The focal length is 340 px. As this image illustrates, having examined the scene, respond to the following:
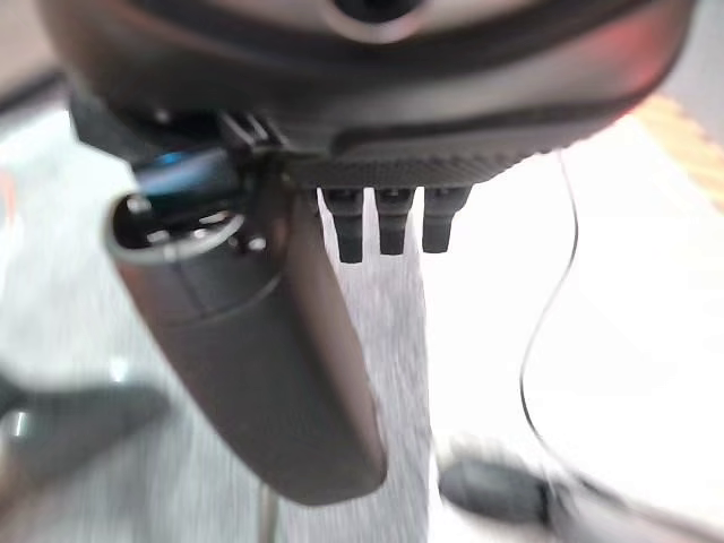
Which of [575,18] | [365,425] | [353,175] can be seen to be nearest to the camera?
[575,18]

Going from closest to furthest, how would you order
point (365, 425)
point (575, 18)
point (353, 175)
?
point (575, 18) → point (353, 175) → point (365, 425)

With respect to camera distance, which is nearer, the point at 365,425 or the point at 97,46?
the point at 97,46

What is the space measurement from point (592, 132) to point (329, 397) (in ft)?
0.225

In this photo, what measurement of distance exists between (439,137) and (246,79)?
0.028 meters

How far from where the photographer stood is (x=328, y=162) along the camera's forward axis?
2.39 inches

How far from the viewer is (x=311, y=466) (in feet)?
0.292

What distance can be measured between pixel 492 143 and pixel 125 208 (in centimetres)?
5.9

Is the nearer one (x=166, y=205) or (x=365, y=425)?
(x=166, y=205)

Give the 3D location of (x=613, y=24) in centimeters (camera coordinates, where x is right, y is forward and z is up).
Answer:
(3.0, 4.0, 3.1)

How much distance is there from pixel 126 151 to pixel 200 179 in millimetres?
12

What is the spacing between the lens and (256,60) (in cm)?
4.3

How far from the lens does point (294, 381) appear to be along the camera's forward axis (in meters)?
0.069

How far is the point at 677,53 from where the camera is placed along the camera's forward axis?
0.145 ft

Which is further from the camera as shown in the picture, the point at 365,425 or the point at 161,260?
the point at 365,425

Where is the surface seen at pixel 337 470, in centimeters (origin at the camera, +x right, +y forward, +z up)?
(-0.6, 9.3, -5.1)

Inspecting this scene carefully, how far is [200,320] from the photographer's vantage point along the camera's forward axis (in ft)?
0.184

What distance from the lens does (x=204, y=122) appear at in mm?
51

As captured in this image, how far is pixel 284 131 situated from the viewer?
0.170 feet

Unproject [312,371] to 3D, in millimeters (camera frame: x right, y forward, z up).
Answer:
(-10, 70, -18)

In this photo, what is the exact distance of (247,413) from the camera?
0.234 feet

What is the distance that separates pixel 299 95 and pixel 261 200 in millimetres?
17
